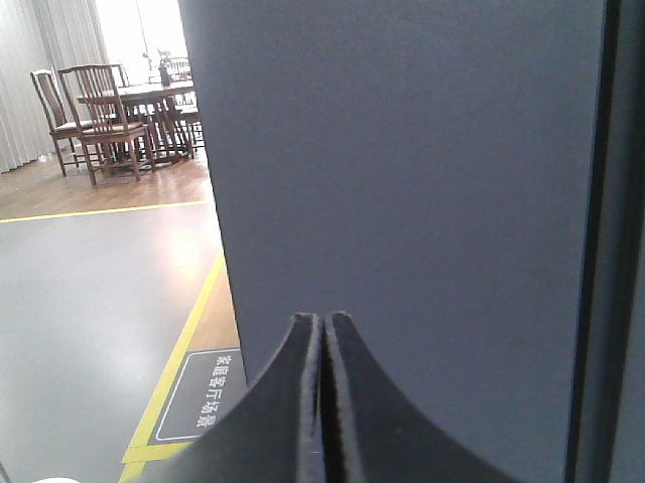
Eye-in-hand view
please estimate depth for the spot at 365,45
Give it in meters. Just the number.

0.428

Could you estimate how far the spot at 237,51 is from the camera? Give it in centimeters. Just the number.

43.0

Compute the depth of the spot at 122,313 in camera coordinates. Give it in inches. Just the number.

86.7

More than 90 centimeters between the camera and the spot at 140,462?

Yes

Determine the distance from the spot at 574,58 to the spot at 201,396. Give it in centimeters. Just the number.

148.8

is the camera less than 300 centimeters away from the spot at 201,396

Yes

